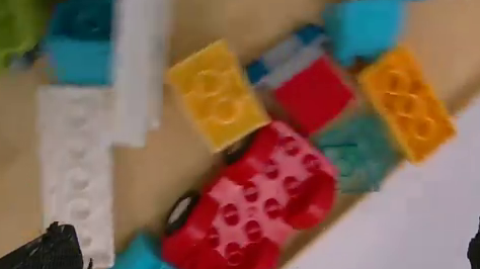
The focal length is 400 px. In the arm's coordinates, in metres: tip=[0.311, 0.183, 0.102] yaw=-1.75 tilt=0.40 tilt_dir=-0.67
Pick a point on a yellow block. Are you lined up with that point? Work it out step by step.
Yellow block: at (218, 94)
Where the gripper would land: (228, 149)
Offset right in the image ≈ -0.005 m
Offset up in the image ≈ 0.028 m
Image right, in the arm's axes = (cos(yaw), sin(yaw)) = (cos(-1.75), sin(-1.75)) = (-0.178, -0.984)
Image up, in the arm's axes = (-sin(yaw), cos(yaw)) = (0.984, -0.178)
Move = offset right × image right + offset up × image up = -0.005 × (-0.178, -0.984) + 0.028 × (0.984, -0.178) = (0.028, 0.000) m
New position = tip + move = (0.311, 0.183) + (0.028, 0.000) = (0.339, 0.183) m
Distance to move = √(0.028² + 0.000²) = 0.028 m
Lined up (within 0.02 m)? 0.028 ≥ 0.02, so no
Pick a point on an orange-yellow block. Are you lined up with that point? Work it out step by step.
Orange-yellow block: at (408, 103)
Where the gripper would land: (228, 149)
Offset right in the image ≈ 0.101 m
Offset up in the image ≈ 0.021 m
Image right, in the arm's axes = (cos(yaw), sin(yaw)) = (cos(-1.75), sin(-1.75)) = (-0.178, -0.984)
Image up, in the arm's axes = (-sin(yaw), cos(yaw)) = (0.984, -0.178)
Move = offset right × image right + offset up × image up = 0.101 × (-0.178, -0.984) + 0.021 × (0.984, -0.178) = (0.003, -0.103) m
New position = tip + move = (0.311, 0.183) + (0.003, -0.103) = (0.314, 0.080) m
Distance to move = √(0.003² + (-0.103)²) = 0.103 m
Lined up (within 0.02 m)? 0.103 ≥ 0.02, so no
